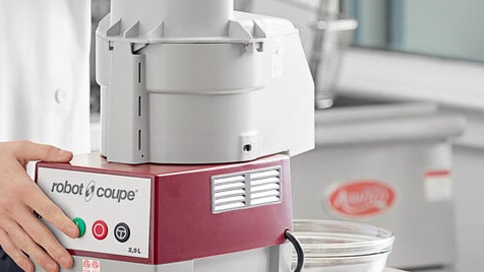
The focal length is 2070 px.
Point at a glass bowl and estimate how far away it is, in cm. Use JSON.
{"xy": [337, 271], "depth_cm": 235.6}
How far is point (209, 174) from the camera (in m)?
2.179
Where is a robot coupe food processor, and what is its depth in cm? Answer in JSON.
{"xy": [178, 146], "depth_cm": 219.0}
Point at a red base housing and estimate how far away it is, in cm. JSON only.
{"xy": [194, 208], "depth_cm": 216.9}
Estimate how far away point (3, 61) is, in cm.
250.2
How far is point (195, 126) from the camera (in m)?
2.191
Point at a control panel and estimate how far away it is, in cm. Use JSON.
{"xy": [101, 209], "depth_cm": 217.2}
